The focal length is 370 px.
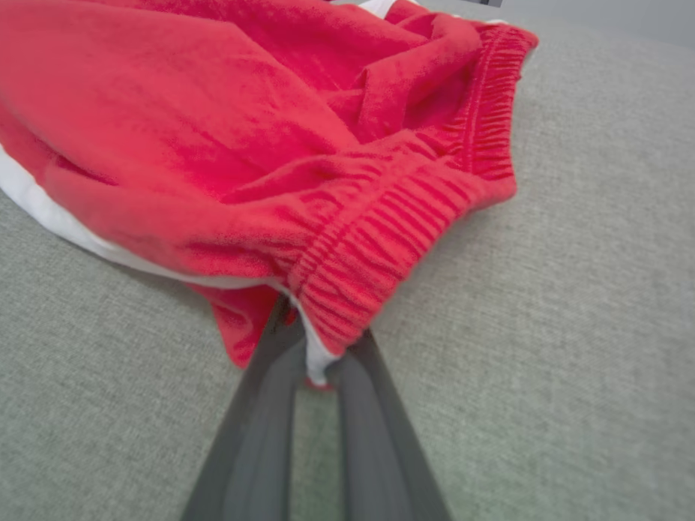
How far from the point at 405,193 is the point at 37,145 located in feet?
0.51

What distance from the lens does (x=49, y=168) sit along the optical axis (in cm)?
12.9

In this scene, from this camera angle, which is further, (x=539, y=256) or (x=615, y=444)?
(x=539, y=256)

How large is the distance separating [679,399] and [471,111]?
0.11 meters

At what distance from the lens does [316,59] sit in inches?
6.19

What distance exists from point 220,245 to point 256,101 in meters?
0.06

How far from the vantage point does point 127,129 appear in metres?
0.13

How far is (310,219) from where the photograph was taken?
0.09 meters

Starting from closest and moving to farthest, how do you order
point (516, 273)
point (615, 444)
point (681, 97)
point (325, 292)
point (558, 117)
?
1. point (325, 292)
2. point (615, 444)
3. point (516, 273)
4. point (558, 117)
5. point (681, 97)

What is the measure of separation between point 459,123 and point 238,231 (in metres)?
0.10

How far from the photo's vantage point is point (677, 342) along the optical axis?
0.12 metres

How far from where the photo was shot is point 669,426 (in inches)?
4.07

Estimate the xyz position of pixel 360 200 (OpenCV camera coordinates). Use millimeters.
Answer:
(3, -14, 87)

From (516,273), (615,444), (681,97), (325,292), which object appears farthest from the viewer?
(681,97)

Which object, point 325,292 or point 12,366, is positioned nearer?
point 325,292

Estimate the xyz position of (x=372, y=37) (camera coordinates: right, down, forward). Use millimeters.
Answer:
(10, -92, 152)

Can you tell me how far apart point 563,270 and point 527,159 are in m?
0.06

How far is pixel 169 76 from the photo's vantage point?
13.4cm

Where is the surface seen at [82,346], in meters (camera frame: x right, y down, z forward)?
(-0.083, 0.027, 0.108)

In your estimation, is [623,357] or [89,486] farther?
[623,357]

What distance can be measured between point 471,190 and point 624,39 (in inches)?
10.57

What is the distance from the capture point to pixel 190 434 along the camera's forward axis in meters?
0.10

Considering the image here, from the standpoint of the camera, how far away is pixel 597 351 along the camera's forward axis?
0.12 metres
